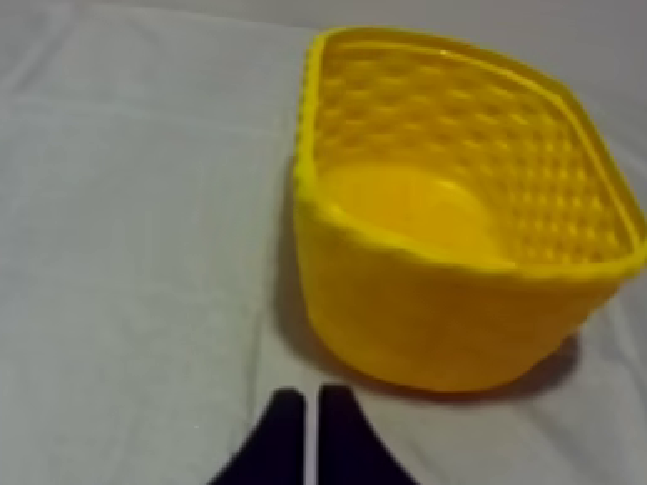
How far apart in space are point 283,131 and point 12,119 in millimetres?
208

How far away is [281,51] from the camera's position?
0.58 m

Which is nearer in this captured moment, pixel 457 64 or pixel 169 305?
pixel 169 305

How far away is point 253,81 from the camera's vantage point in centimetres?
53.3

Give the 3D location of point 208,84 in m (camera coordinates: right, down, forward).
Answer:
(-0.095, -0.130, 0.517)

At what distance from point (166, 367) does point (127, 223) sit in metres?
0.11

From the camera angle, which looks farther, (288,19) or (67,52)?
(288,19)

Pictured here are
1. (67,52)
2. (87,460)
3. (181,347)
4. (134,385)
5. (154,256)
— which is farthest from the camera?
(67,52)

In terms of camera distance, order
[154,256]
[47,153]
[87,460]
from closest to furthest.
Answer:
[87,460] < [154,256] < [47,153]

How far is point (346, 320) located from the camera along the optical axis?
0.993 feet

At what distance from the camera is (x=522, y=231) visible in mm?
415

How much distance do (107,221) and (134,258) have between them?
1.39 inches

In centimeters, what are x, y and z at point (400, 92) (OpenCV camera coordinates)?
(5.2, -10.2, 43.4)

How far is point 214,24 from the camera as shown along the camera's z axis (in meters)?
0.60

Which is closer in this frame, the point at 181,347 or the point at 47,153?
the point at 181,347

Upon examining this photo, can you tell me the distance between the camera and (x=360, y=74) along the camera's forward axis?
417mm

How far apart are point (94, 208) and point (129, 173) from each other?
4.1 cm

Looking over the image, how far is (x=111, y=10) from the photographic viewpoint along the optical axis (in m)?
0.59

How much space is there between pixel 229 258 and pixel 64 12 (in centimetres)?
37.0

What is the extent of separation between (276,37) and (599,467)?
469 millimetres

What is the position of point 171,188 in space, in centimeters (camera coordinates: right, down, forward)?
(-9.9, -3.6, 41.7)

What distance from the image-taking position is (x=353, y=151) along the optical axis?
45.2cm

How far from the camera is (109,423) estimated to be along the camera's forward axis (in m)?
0.29
